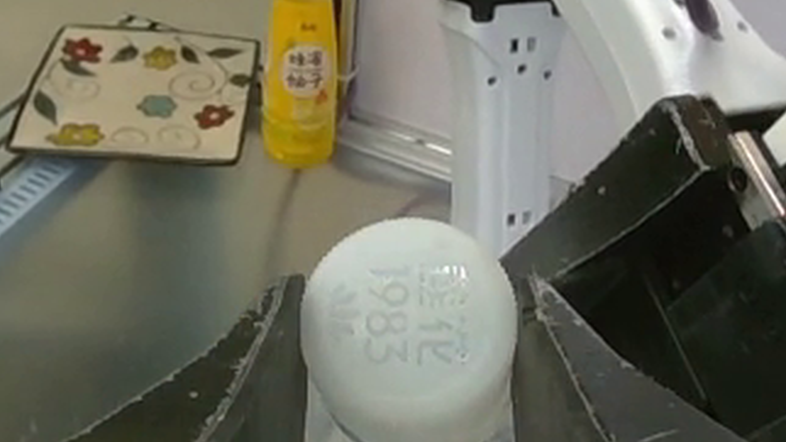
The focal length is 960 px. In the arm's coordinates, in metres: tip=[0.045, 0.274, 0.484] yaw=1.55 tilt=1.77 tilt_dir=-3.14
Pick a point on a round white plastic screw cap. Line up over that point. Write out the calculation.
Round white plastic screw cap: at (406, 326)
Spot straight below the gripper: (413, 292)
Gap right in the image ~ -0.002 m
Gap up in the image ~ -0.012 m
Image right, in the arm's axes = (cos(yaw), sin(yaw)) = (cos(1.55), sin(1.55)) = (0.021, 1.000)
Image up, in the arm's axes = (-sin(yaw), cos(yaw)) = (-1.000, 0.021)
Move = gap right * image right + gap up * image up = -0.002 * (0.021, 1.000) + (-0.012) * (-1.000, 0.021) = (0.012, -0.002) m
New position = tip + move = (0.045, 0.274) + (0.012, -0.002) = (0.057, 0.272) m
Distance to move = sqrt(0.012**2 + (-0.002)**2) = 0.012 m
Lined up already (within 0.02 m)? 0.012 < 0.02, so yes
